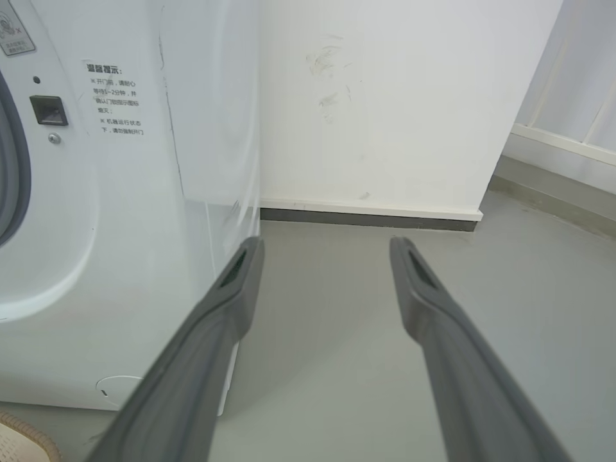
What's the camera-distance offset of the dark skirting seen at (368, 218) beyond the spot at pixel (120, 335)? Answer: My estimate is 613 millimetres.
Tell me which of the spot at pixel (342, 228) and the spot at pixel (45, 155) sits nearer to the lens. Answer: The spot at pixel (45, 155) is closer to the camera.
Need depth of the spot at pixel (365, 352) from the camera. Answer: About 635 millimetres from the camera.
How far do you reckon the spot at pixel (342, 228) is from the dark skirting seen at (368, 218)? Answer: My estimate is 86 millimetres.
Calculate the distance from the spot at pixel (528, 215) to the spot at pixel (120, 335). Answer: 1281 millimetres or so.
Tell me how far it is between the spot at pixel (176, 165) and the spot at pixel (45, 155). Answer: Around 118 millimetres, point to point.
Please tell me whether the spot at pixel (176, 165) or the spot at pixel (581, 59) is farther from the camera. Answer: The spot at pixel (581, 59) is deeper.
